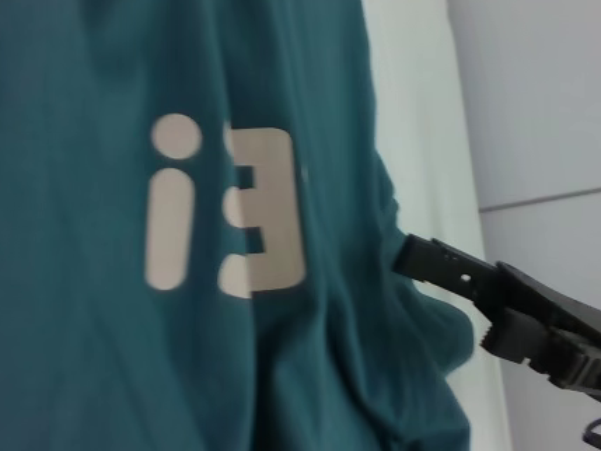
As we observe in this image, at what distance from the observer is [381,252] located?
0.439m

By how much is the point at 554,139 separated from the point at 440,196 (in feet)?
0.868

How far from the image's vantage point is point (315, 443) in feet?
0.928

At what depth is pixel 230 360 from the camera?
0.829ft

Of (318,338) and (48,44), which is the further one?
(318,338)

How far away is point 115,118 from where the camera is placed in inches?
9.18

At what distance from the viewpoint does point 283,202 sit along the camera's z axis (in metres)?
0.286

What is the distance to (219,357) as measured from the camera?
250mm

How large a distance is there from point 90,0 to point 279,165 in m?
0.086

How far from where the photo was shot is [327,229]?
1.285 ft

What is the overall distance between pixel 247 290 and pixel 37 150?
0.092m

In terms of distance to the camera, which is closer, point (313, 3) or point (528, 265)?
point (313, 3)

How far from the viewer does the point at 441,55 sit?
832 millimetres

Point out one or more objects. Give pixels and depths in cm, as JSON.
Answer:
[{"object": "beige lettering", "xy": [279, 212], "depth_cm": 28.5}]

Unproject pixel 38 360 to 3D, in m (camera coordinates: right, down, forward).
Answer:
(-0.056, 0.029, 0.182)

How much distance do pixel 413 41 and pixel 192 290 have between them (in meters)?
0.501

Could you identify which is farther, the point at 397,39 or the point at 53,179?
the point at 397,39

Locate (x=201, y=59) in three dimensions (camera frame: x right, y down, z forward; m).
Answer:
(-0.030, -0.049, 0.256)
